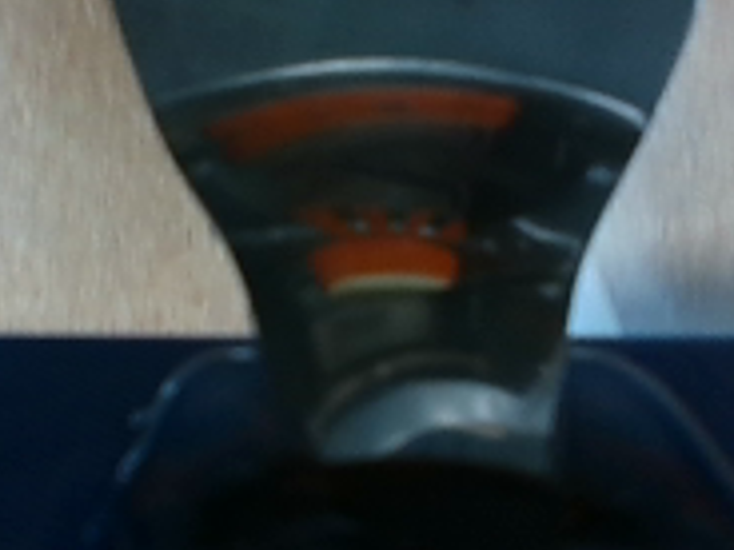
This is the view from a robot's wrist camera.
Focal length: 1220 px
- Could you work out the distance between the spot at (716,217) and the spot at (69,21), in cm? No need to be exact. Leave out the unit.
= 15
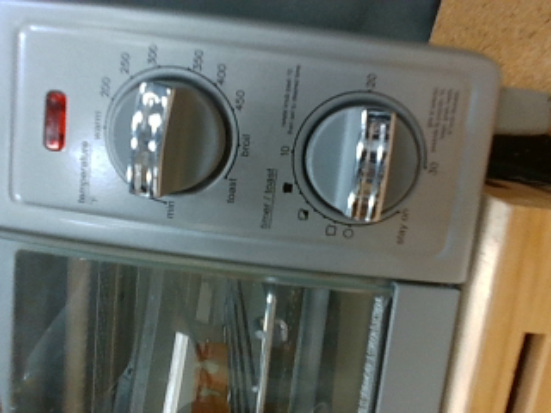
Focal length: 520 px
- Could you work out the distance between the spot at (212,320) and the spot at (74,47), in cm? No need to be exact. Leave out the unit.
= 10
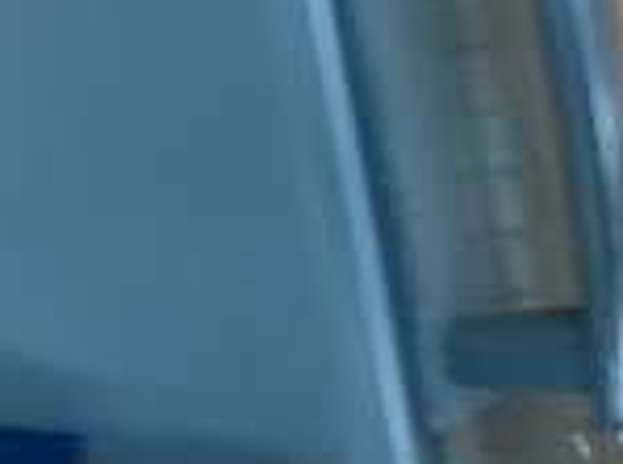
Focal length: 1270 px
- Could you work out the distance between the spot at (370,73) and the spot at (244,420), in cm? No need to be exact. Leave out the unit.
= 8
